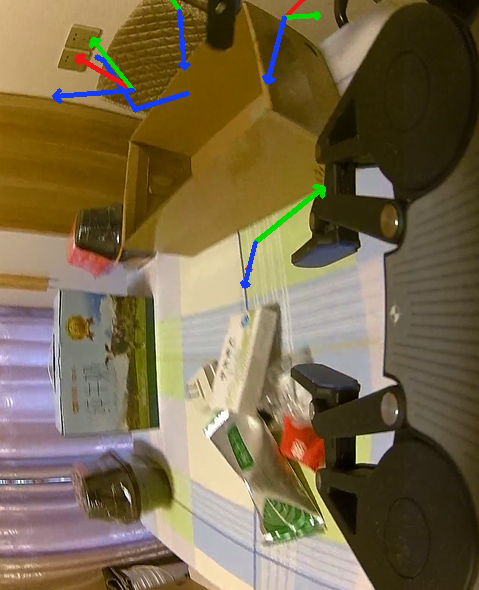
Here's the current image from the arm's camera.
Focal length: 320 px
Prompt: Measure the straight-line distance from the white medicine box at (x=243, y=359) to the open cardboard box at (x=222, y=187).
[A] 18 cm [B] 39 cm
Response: [A] 18 cm

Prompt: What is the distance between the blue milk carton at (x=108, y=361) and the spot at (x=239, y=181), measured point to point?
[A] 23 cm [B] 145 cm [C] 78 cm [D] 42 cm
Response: [D] 42 cm

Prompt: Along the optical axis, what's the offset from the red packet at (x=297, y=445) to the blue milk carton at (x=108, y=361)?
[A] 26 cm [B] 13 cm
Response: [A] 26 cm

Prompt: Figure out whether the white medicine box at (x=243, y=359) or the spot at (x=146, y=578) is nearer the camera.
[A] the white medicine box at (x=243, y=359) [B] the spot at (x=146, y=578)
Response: [A] the white medicine box at (x=243, y=359)

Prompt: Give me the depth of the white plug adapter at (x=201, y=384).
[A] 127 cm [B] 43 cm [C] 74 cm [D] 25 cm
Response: [B] 43 cm

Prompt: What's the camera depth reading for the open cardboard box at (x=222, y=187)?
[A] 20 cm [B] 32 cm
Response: [B] 32 cm

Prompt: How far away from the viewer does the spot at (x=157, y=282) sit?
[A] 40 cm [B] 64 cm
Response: [B] 64 cm

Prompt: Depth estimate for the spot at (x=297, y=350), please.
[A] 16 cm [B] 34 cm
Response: [B] 34 cm

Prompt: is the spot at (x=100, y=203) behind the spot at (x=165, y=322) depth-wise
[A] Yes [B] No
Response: [A] Yes

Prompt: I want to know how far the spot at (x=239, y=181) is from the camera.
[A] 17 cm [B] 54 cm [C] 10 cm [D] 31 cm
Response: [D] 31 cm

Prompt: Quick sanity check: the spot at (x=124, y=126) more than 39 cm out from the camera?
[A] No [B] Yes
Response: [B] Yes

